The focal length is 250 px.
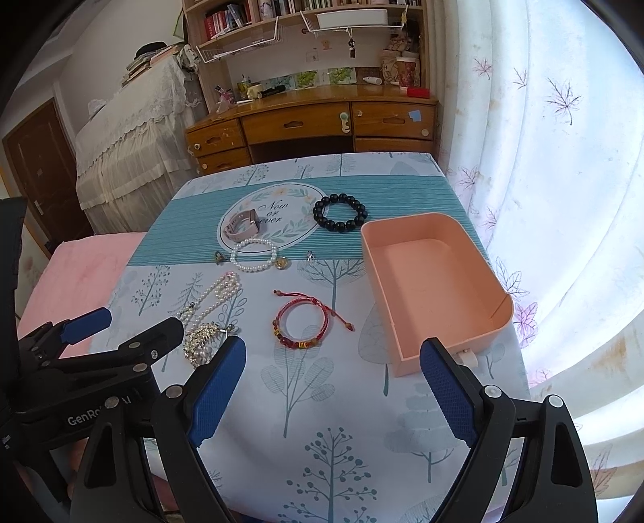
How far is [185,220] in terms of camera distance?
453mm

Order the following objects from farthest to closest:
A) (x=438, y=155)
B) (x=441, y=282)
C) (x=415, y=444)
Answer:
(x=438, y=155) > (x=441, y=282) > (x=415, y=444)

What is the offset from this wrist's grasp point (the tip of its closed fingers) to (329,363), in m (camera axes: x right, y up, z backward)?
(-0.003, -0.051, -0.109)

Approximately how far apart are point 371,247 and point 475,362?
19.3 centimetres

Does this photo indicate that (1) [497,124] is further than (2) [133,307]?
Yes

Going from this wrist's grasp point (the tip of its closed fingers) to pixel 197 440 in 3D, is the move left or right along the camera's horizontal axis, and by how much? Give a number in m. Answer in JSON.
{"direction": "left", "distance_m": 0.044}

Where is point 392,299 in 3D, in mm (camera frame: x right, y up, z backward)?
(68, -26, -272)

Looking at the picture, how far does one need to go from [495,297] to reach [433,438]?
161 millimetres

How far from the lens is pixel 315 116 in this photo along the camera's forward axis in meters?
0.863

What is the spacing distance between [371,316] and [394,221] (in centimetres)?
12.1

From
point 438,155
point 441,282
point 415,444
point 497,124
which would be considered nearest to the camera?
point 415,444

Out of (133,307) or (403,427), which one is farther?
(133,307)

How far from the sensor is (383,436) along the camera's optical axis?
18.5 centimetres

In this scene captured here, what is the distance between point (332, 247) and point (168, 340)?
256 mm

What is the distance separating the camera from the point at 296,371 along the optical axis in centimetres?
23.7

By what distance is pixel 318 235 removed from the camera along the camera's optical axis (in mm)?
361

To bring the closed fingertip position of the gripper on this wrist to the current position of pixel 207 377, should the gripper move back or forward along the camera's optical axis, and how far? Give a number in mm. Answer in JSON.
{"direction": "back", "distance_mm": 53}

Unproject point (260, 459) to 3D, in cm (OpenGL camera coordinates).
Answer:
(-6.8, -17.3, -17.9)

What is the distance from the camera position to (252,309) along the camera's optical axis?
291 millimetres

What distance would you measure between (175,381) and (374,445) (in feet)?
0.777

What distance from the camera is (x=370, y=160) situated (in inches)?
19.99

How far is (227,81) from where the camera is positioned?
1.089 m

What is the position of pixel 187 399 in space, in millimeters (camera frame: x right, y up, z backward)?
(-48, -41, -65)

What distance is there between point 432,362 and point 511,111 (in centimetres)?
53.8

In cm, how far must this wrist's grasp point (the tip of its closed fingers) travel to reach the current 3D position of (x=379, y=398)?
12.1

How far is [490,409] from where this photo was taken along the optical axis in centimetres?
6.0

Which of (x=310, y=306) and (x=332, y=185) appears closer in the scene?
(x=310, y=306)
